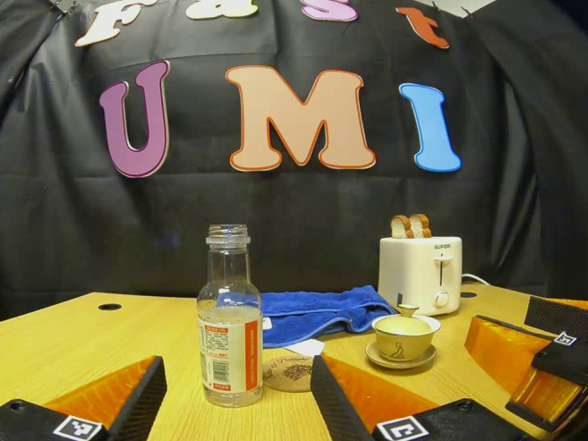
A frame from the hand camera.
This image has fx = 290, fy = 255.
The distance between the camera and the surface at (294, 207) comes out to 694 millimetres.
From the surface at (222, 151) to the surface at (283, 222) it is 245 millimetres.
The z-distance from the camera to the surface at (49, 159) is 582 millimetres.
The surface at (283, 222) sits 695 millimetres from the camera.
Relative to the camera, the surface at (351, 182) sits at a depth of 705 millimetres.
